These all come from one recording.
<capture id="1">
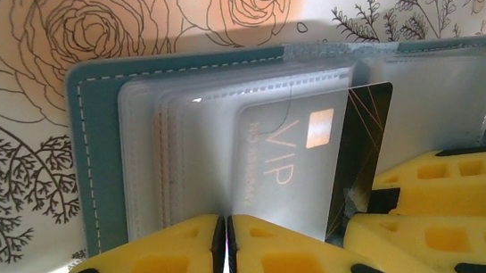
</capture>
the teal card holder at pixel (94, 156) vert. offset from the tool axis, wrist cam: Up 2.6 cm.
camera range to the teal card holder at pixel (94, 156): 8.0 cm.
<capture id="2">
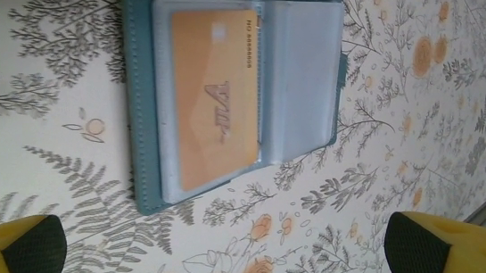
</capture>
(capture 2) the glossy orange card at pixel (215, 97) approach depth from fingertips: 8.8 cm.
